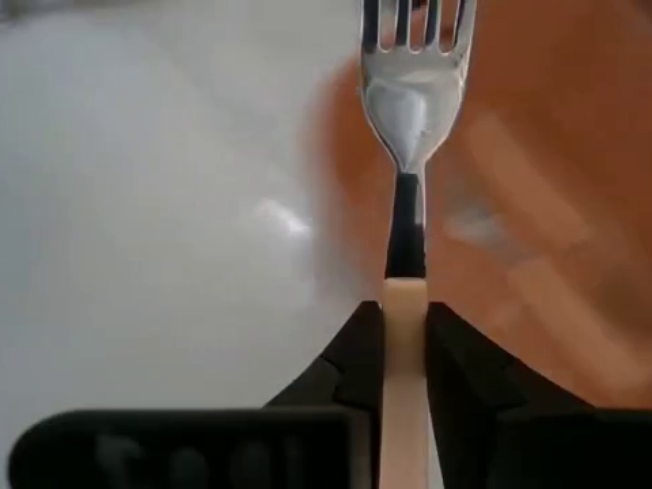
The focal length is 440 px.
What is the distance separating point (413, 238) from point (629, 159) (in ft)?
0.83

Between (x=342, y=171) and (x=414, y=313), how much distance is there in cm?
22.8

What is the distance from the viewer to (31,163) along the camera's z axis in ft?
0.97

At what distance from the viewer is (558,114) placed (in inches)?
11.40

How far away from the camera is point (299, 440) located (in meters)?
0.03

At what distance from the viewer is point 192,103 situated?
12.33 inches

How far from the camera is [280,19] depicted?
33.3 cm

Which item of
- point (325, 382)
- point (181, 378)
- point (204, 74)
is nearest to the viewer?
point (325, 382)

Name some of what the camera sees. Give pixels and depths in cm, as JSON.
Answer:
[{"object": "fork", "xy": [410, 95], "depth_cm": 12.0}]

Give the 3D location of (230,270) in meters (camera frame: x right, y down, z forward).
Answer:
(-0.062, 0.018, 0.293)

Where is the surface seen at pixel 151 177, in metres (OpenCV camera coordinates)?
(-0.116, -0.045, 0.300)

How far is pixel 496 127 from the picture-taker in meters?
0.31

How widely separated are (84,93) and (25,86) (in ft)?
0.12

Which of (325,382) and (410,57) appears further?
(410,57)

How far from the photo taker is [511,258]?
0.30 metres

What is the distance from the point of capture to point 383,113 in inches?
4.76

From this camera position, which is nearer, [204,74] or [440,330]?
[440,330]

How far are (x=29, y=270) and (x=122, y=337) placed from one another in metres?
0.07
